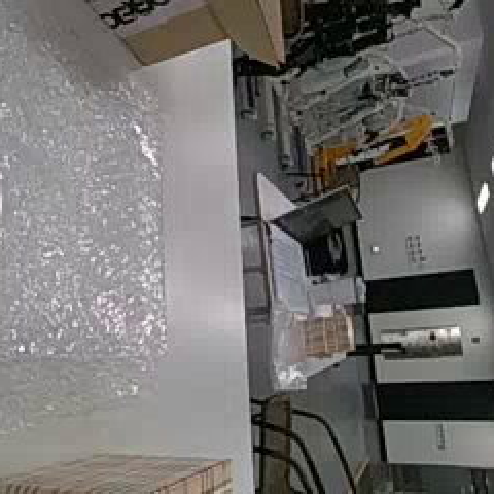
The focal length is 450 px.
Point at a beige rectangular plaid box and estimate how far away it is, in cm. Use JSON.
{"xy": [180, 472], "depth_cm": 24.3}
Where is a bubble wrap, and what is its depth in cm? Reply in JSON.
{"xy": [31, 328], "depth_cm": 27.6}
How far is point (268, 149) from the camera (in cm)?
428.0
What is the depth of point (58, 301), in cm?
29.8
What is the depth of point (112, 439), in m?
0.351
